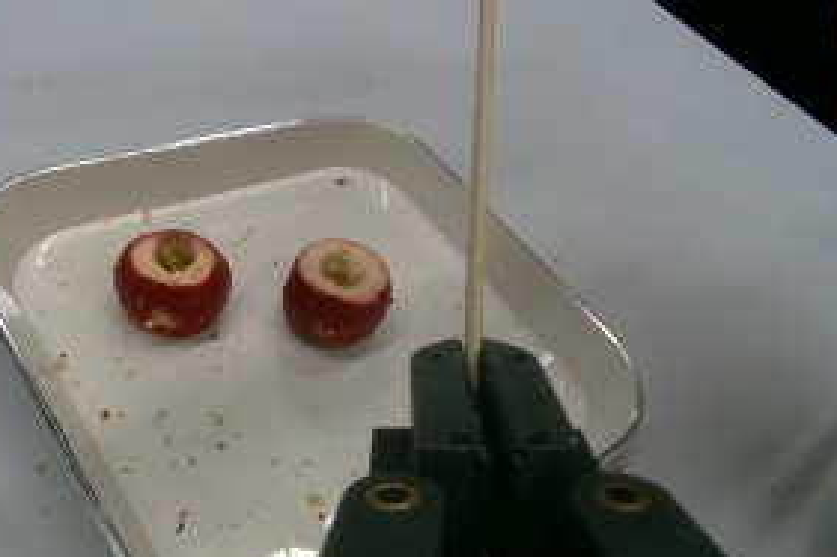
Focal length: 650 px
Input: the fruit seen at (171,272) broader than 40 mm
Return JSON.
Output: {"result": false}
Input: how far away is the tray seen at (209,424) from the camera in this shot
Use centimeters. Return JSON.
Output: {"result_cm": 16}
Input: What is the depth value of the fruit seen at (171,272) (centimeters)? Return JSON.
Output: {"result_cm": 17}
